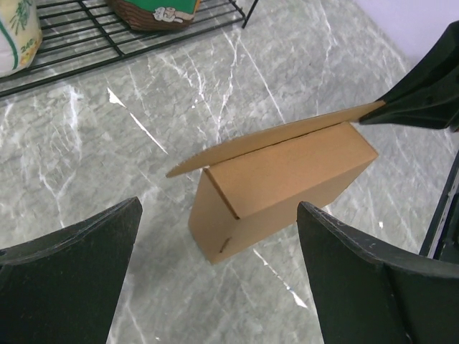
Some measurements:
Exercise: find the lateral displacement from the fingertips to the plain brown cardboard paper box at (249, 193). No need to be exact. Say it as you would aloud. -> two centimetres to the right
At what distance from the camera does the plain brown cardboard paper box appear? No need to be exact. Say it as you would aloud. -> twenty-one centimetres
